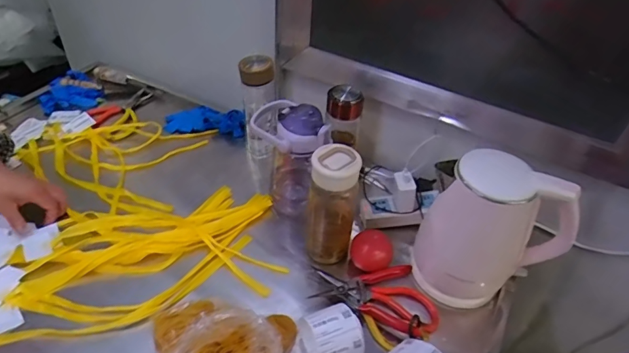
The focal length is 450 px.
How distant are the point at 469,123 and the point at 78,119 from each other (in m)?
0.840

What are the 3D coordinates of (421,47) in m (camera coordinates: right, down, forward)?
(0.243, -0.294, 1.012)

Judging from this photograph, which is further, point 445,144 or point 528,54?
point 445,144

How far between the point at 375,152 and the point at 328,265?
30.5cm

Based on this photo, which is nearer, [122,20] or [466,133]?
[466,133]

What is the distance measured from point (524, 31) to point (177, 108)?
0.795m

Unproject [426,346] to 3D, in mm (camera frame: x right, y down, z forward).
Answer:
(147, 224, 585)

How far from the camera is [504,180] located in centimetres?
62.1

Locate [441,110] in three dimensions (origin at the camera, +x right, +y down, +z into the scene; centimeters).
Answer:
(22.7, -11.9, 79.9)

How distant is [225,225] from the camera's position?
79.6 centimetres

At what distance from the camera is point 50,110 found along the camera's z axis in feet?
3.500

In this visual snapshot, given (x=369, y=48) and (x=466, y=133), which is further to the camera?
(x=369, y=48)

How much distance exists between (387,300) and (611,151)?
0.409 m

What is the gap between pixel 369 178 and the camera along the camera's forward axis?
0.944m

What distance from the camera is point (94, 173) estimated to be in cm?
91.1

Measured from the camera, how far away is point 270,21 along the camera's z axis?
2.926 feet

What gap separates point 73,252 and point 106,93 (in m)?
0.565

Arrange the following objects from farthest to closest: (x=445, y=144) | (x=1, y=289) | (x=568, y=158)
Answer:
(x=445, y=144)
(x=568, y=158)
(x=1, y=289)

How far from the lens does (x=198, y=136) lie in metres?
1.018

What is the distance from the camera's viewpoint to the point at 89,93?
1.103 m

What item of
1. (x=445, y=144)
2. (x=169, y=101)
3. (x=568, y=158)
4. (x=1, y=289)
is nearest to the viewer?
(x=1, y=289)

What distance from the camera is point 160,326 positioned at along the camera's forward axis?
60.4 cm

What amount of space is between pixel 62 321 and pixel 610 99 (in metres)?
0.869
